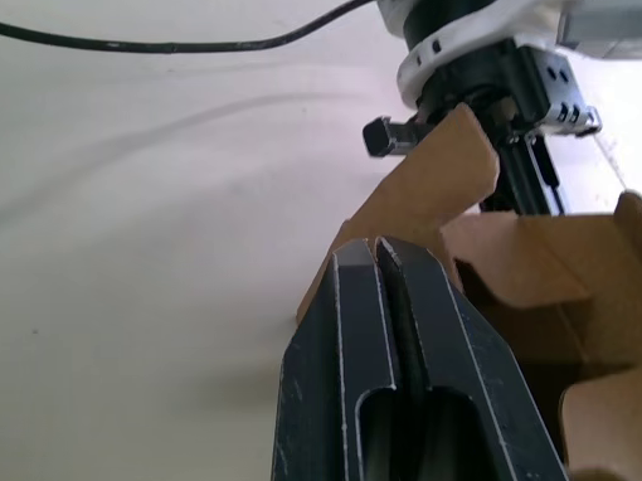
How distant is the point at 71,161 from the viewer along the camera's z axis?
200 mm

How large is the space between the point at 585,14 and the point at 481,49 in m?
0.038

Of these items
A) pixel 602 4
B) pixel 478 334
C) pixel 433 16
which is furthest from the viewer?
pixel 433 16

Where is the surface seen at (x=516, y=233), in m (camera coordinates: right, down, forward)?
(0.050, -0.002, 0.125)

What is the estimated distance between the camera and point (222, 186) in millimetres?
212

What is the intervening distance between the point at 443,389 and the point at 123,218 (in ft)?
0.539

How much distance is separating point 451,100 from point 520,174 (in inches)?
1.48

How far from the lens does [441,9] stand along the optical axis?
0.191 m

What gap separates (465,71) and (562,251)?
8.5 centimetres

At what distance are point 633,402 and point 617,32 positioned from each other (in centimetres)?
10.3

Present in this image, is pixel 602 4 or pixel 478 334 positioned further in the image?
pixel 602 4

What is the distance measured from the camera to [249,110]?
236 millimetres

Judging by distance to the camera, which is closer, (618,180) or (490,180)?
(490,180)

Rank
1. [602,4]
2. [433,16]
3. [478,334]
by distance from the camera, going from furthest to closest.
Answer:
[433,16] > [602,4] > [478,334]

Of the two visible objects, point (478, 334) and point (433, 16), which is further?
point (433, 16)

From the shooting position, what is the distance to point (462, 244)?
4.50 inches

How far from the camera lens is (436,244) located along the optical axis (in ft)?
0.351

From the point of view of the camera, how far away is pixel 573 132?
0.189 m

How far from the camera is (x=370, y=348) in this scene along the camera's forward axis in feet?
0.210

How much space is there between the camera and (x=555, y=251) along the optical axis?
0.403ft

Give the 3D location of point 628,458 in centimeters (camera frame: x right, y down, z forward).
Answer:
(6.3, 4.5, 10.0)

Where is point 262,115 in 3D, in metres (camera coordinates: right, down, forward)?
(-0.028, -0.059, 0.236)

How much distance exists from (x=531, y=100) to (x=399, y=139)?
4.8 centimetres
